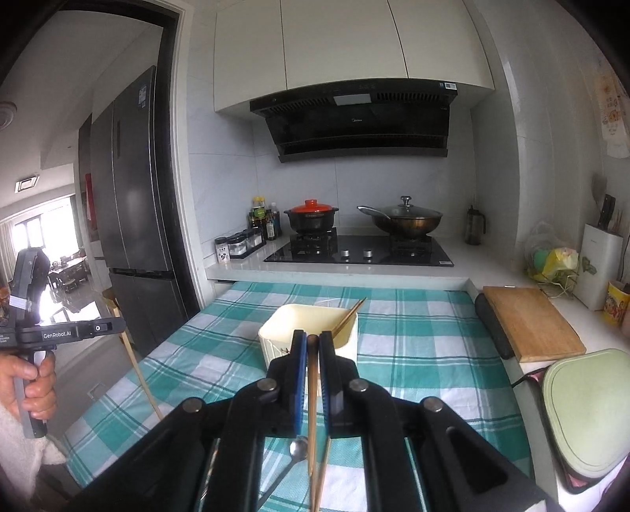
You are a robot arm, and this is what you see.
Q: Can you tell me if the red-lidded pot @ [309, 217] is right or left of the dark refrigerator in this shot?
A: right
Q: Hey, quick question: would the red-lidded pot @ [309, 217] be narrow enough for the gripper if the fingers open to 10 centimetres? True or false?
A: False.
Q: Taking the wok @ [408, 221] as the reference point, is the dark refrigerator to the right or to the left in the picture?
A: left
